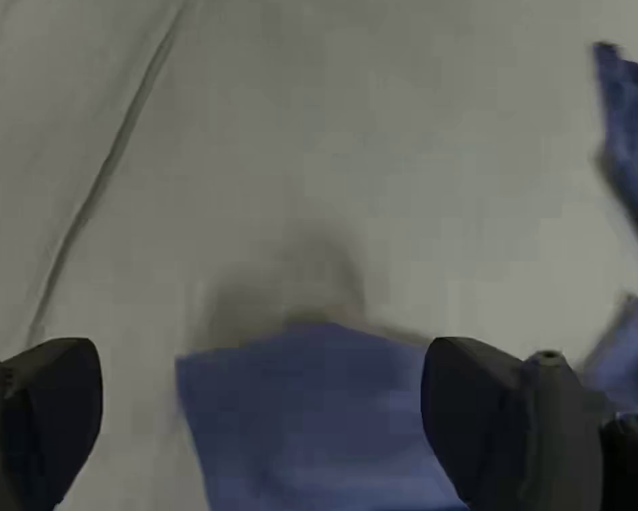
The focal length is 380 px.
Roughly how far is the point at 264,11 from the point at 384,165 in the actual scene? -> approximately 105 millimetres
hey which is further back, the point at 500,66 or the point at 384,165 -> the point at 500,66
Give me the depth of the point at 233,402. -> approximately 124 millimetres
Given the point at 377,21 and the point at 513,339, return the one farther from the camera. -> the point at 377,21
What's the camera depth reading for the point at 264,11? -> approximately 168 millimetres
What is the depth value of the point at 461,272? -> approximately 147 millimetres
